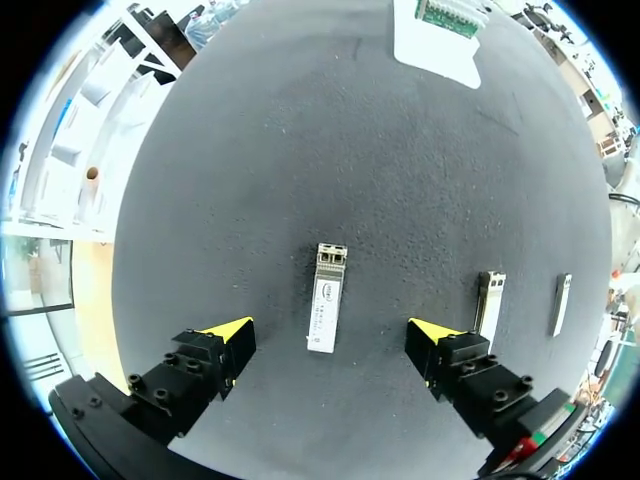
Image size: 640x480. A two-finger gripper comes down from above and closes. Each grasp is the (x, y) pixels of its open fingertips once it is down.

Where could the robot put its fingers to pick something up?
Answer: [[292, 295], [361, 304]]

